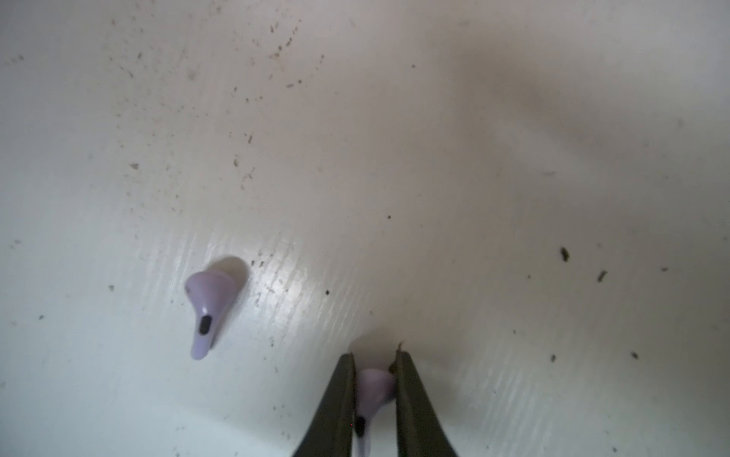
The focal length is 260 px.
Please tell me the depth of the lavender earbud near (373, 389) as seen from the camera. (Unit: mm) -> 86 millimetres.
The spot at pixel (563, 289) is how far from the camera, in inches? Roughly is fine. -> 4 inches.
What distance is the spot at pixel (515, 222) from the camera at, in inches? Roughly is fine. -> 4 inches.
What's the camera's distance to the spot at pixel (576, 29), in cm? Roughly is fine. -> 9 centimetres.
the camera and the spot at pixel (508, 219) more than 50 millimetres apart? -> Yes.
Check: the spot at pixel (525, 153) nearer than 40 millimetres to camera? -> No.
